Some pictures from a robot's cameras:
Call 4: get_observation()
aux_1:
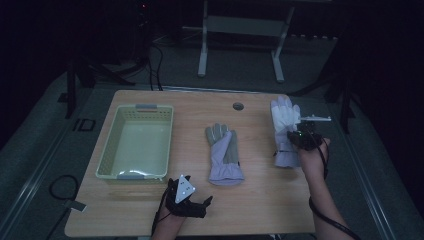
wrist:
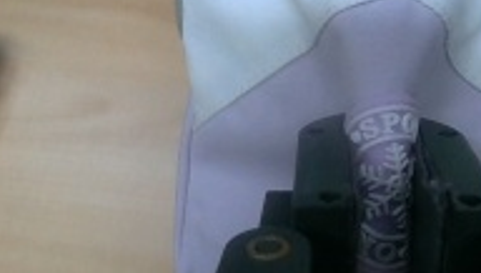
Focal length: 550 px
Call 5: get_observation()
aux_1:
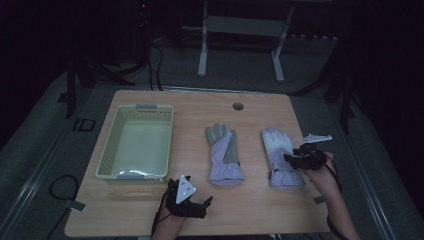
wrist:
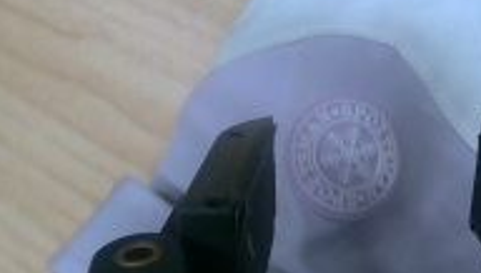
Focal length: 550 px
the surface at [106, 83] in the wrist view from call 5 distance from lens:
19.1 cm.
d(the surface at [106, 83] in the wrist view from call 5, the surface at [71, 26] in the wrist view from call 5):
2.8 cm.
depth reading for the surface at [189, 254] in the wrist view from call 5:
7.5 cm.
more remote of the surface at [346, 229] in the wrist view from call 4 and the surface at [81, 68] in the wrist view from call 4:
The surface at [81, 68] in the wrist view from call 4.
